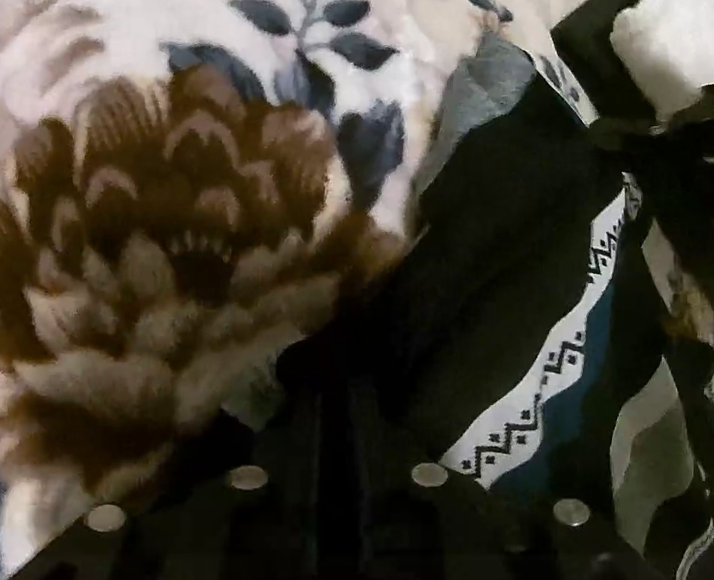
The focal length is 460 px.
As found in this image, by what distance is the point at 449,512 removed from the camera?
68 mm

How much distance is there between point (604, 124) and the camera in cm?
23.1

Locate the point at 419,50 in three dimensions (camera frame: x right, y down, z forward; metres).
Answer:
(0.034, -0.120, 0.209)

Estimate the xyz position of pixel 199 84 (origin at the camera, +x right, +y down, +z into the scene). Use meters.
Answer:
(-0.055, -0.072, 0.144)

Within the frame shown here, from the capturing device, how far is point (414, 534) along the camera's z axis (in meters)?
0.069

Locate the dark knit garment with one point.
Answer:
[490,237]

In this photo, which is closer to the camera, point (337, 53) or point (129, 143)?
point (129, 143)

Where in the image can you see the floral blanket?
(100, 57)

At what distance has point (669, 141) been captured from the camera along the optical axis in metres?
0.204

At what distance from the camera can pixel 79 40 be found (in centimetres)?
11.9

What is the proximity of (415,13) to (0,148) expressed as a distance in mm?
208

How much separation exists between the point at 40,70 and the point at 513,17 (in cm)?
29.0

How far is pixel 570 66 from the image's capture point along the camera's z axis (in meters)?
0.303

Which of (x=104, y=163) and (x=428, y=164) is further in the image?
(x=428, y=164)

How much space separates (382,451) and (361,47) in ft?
0.573

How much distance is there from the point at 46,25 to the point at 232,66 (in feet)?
0.240

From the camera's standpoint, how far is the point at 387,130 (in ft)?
0.623

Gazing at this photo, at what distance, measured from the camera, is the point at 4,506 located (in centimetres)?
9.9

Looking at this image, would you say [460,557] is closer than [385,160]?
Yes
